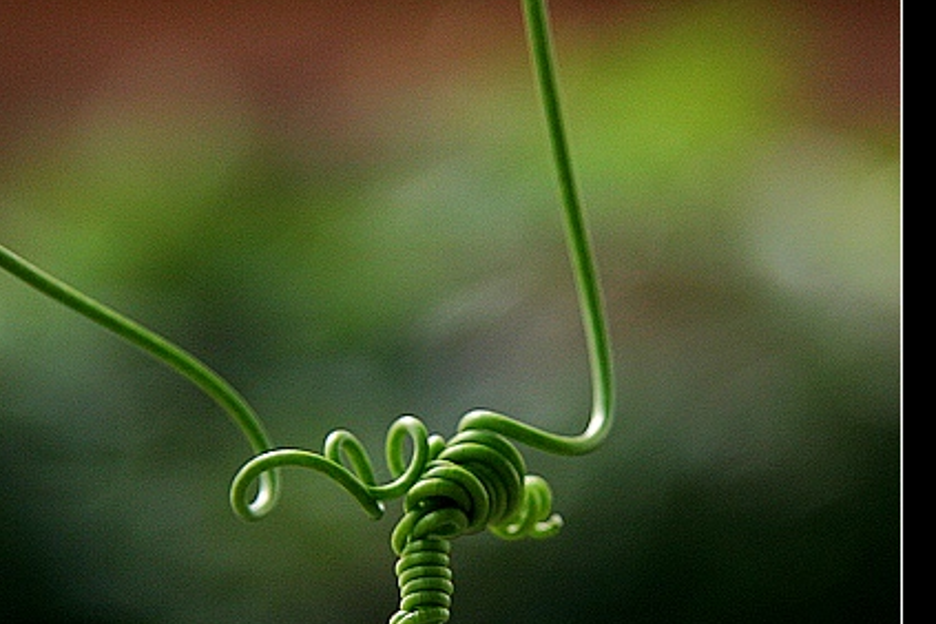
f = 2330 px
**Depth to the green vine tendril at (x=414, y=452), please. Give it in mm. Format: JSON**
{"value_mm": 226}

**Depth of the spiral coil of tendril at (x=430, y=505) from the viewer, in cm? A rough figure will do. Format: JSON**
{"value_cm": 22}

